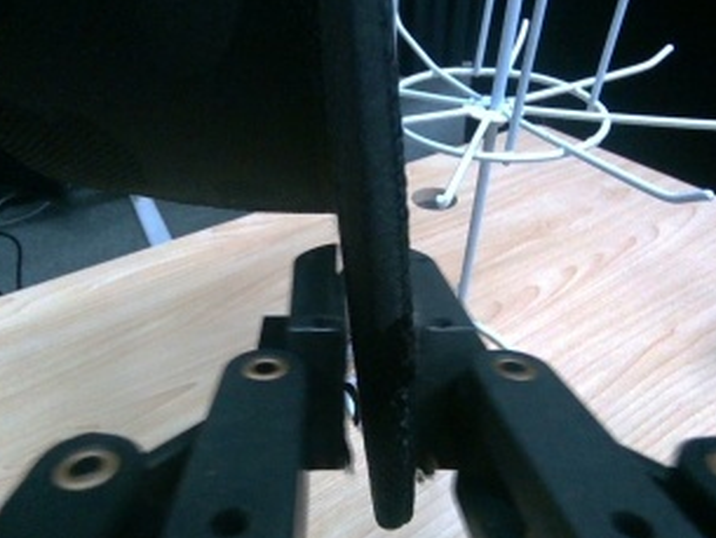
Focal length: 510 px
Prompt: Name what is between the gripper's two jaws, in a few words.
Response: The edge of a black object

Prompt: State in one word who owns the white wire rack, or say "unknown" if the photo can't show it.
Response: Unknown

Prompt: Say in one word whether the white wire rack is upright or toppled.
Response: Upright

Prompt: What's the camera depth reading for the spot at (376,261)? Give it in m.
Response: 0.071m.

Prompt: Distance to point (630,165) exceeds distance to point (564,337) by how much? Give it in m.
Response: Roughly 0.226m.

